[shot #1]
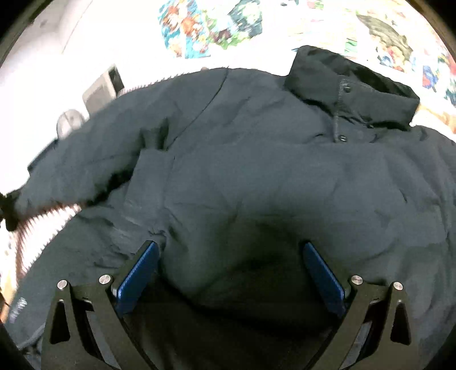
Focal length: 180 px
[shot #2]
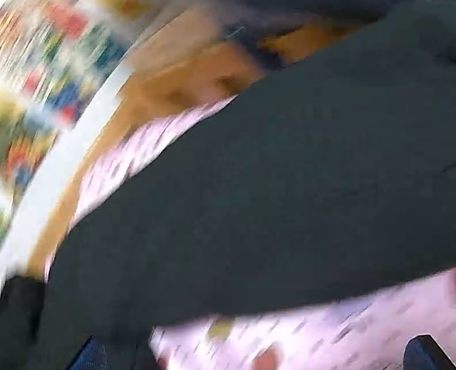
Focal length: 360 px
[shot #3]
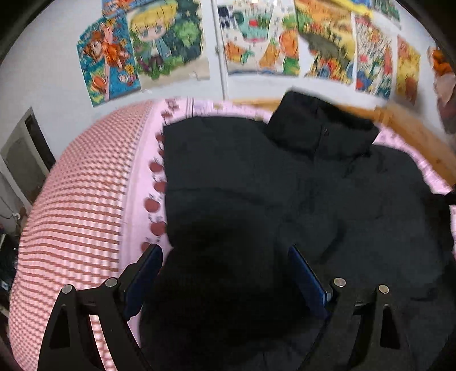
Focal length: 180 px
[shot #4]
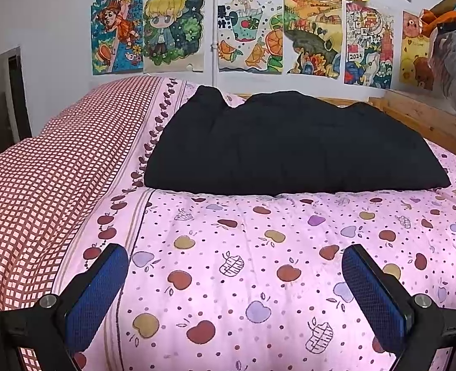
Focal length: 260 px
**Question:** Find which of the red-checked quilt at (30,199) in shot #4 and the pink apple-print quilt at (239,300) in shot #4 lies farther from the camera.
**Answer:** the red-checked quilt

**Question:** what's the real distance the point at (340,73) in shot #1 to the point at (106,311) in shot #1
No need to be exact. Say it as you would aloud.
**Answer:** fifteen inches

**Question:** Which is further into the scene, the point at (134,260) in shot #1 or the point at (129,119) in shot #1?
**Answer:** the point at (129,119) in shot #1

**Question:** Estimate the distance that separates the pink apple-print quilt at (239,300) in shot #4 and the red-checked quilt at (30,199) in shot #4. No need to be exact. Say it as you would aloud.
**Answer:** eleven inches

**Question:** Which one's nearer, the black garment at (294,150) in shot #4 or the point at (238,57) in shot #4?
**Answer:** the black garment at (294,150) in shot #4

